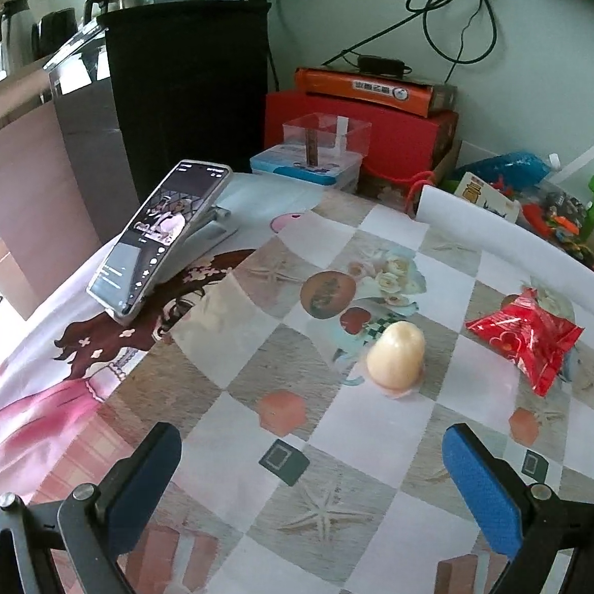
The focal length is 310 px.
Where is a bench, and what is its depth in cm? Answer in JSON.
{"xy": [261, 562], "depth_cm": 13.6}
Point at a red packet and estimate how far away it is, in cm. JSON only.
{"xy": [528, 335], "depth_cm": 18.0}
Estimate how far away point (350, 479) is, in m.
0.165
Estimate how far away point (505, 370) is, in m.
0.210
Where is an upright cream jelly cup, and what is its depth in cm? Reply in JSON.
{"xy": [396, 354], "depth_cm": 18.2}
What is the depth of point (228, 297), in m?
0.216
